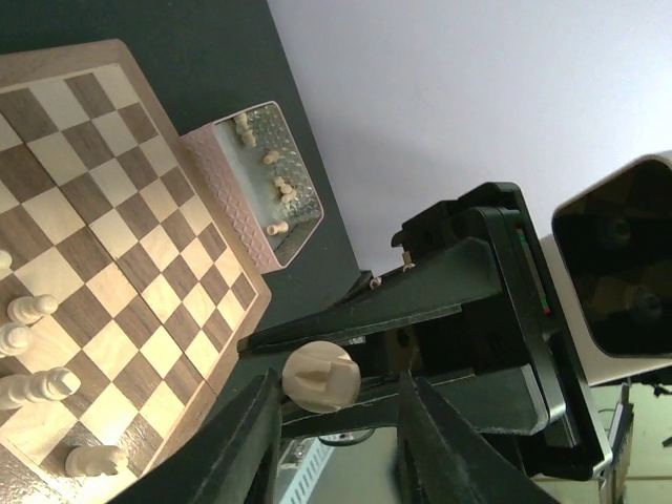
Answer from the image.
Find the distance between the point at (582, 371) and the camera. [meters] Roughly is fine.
0.14
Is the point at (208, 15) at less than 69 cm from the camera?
yes
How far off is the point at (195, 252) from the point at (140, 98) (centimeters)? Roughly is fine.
14
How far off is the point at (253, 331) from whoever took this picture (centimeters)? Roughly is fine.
42
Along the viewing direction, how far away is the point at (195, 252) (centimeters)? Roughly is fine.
38
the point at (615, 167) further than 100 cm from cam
no
